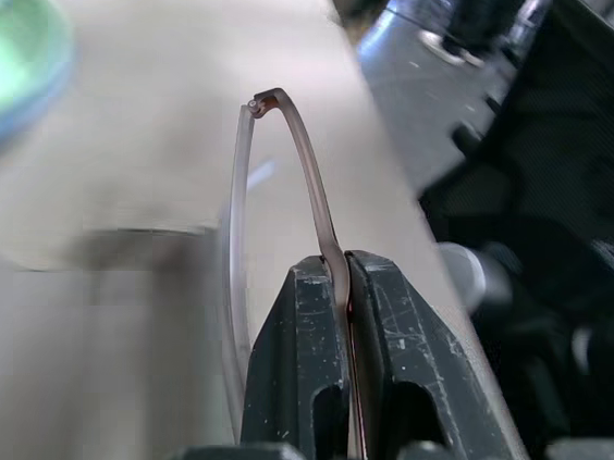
Which of these is closer to the viewer: the point at column 49, row 327 or the point at column 272, row 357? Answer: The point at column 272, row 357.
Would you say the point at column 273, row 314 is behind the point at column 91, row 256, depth-wise, from the camera's view? Reply YES or NO. Answer: NO.
Please compare the point at column 371, row 349 and the point at column 43, row 122 and say which is nearer to the camera. Answer: The point at column 371, row 349.
At what distance from the camera does the point at column 117, row 181 appear? Answer: 194 mm.
What is the direct line distance between the point at column 272, row 357 and the point at column 371, row 349? Answer: 15 mm.
